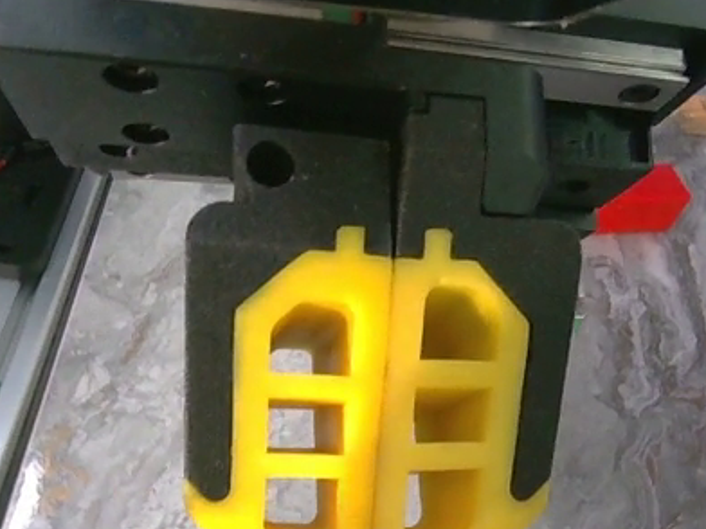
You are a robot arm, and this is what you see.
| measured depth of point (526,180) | 9 centimetres |
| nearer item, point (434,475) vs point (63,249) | point (434,475) |
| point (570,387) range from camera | 34 centimetres |
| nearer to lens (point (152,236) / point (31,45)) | point (31,45) |
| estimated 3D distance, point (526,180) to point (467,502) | 5 centimetres |
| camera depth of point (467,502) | 10 centimetres |
